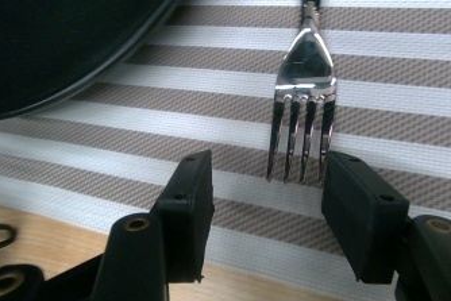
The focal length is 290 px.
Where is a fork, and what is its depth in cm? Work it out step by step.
Pixel: (304, 89)
Edge pixels: (276, 88), (334, 94)
Size in pixels = sqrt((334 - 276)^2 + (94 - 88)^2) = 58 px
Actual size: about 2.3 cm
Distance from the camera = focal length * actual size / size in pixels = 290 * 2.3 / 58 = 11.5 cm
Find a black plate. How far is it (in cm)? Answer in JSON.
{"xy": [37, 46], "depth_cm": 15.4}
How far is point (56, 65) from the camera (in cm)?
14.2
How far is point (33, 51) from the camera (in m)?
0.153
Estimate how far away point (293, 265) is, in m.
0.109
